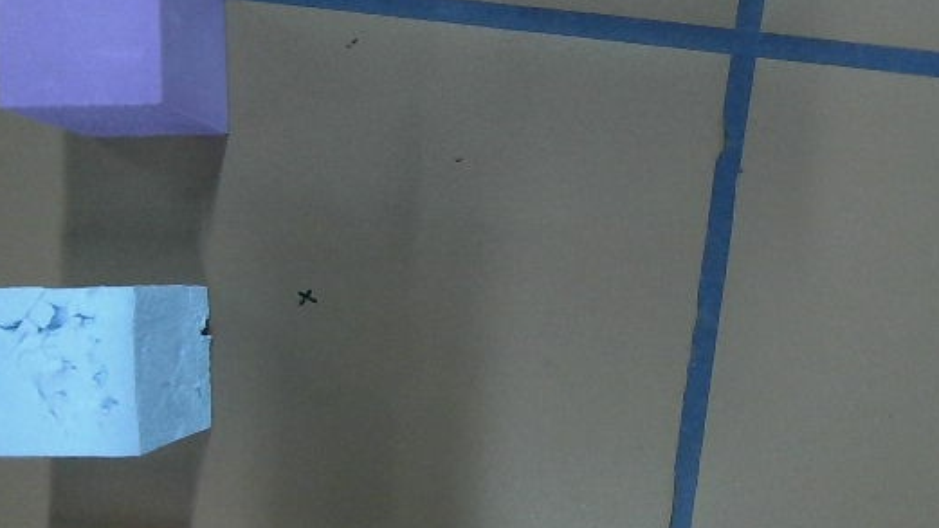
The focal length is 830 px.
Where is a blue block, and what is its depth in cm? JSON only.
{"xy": [87, 370], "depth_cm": 29.3}
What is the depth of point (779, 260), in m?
0.340
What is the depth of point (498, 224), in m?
0.343
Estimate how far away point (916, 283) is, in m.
0.339
